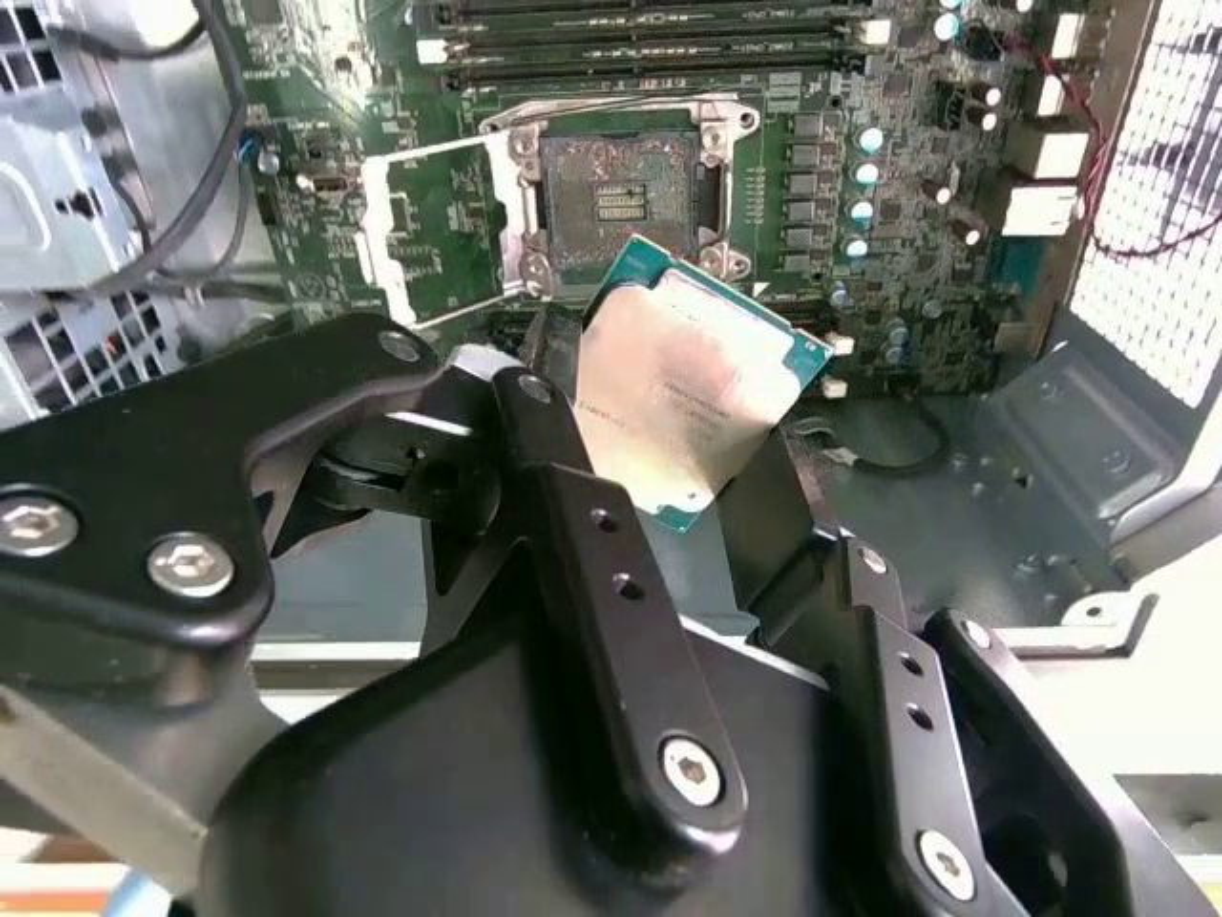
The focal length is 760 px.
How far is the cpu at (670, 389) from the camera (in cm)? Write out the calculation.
Real size ≈ 4.2 cm
Edges: (581, 337), (761, 442)
Size in pixels = √((761 - 581)² + (442 - 337)²) = 208 px
Distance from the camera = focal length × real size / size in pixels = 760 × 4.2 / 208 = 15.3 cm
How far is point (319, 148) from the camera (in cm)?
28.5
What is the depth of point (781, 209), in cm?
29.4
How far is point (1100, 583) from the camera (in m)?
0.209
